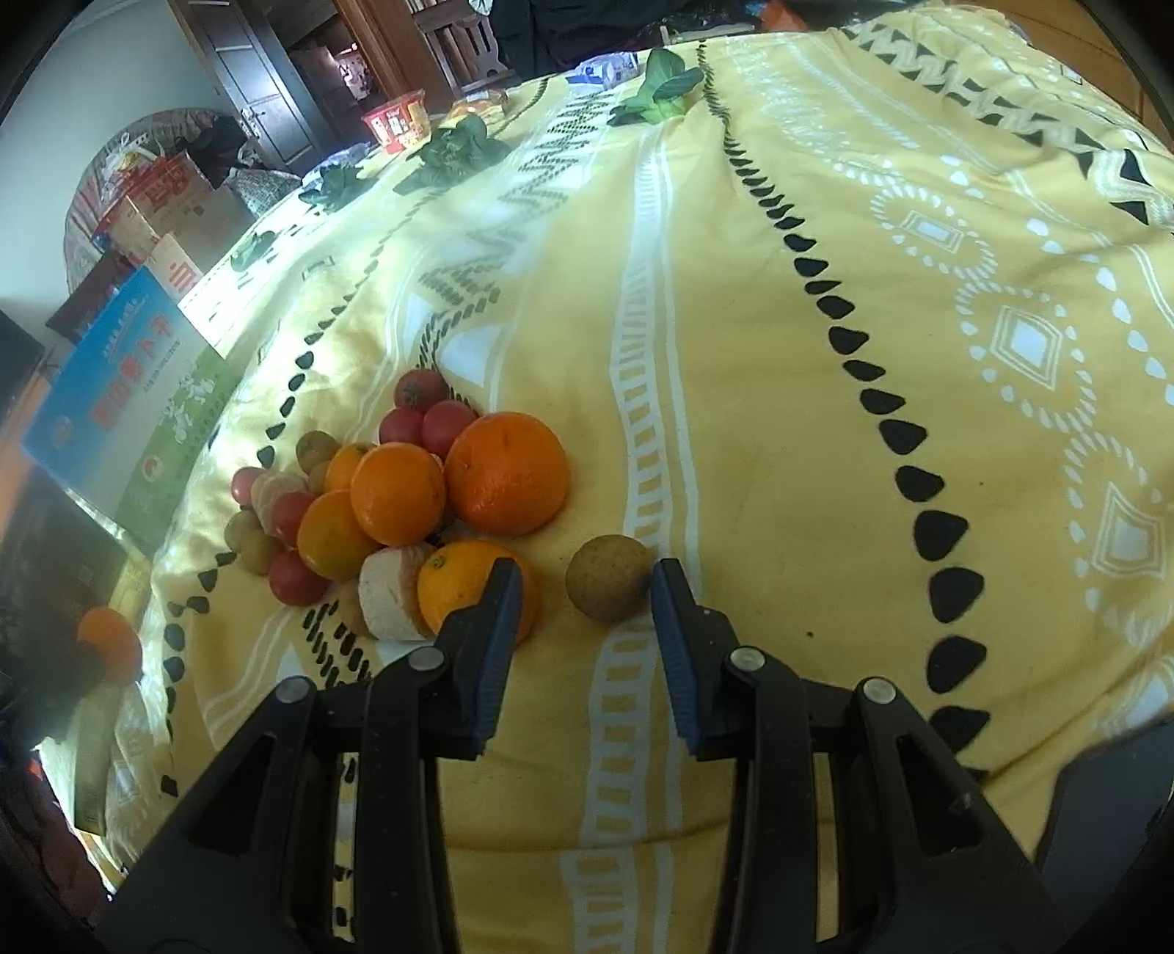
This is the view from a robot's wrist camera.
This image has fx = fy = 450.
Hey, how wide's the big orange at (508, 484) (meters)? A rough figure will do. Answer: 0.04m
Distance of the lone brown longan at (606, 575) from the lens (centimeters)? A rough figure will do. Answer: 12cm
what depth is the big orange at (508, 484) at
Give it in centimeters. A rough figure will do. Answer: 14cm
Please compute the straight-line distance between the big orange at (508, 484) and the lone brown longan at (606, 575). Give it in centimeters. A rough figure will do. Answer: 4cm
